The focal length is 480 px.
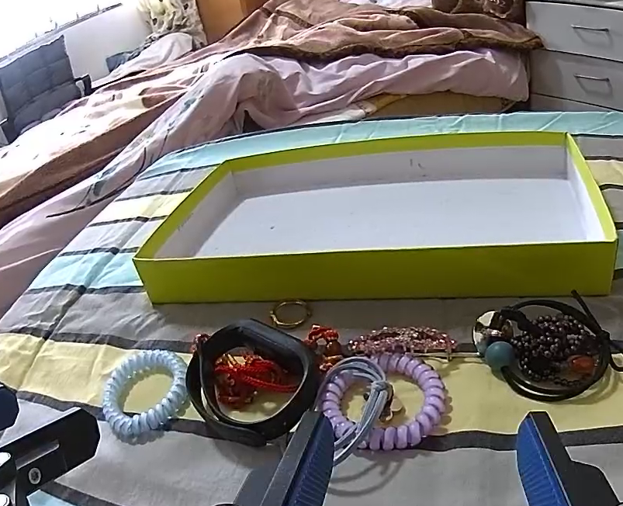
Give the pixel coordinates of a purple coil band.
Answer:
(383, 402)

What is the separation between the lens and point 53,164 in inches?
33.40

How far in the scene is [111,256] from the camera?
15.15 inches

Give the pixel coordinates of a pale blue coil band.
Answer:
(147, 394)

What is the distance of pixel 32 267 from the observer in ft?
2.11

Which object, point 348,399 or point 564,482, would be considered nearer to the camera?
point 564,482

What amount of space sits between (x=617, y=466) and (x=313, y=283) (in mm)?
174

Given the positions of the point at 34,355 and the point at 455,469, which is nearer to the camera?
the point at 455,469

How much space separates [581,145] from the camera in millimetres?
354

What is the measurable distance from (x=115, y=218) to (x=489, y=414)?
0.40 m

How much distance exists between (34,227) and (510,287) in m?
0.70

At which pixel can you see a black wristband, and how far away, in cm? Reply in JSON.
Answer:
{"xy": [251, 379], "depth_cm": 21.0}

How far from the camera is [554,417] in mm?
164

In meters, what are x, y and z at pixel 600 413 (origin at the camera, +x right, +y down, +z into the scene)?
(0.115, 0.064, 0.158)

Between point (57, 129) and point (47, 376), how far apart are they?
4.964ft

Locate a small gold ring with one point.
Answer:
(290,314)

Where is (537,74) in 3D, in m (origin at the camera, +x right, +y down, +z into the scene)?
(0.599, -0.518, 1.164)

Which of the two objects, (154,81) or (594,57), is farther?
(154,81)

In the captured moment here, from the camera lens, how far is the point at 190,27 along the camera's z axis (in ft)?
8.72

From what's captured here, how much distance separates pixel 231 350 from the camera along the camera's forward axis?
23.5cm

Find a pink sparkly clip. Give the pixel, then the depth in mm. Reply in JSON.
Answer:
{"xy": [403, 341], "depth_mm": 209}

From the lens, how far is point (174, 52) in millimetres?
2496

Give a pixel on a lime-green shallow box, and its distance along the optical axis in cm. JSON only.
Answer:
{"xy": [379, 270], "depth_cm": 23.9}
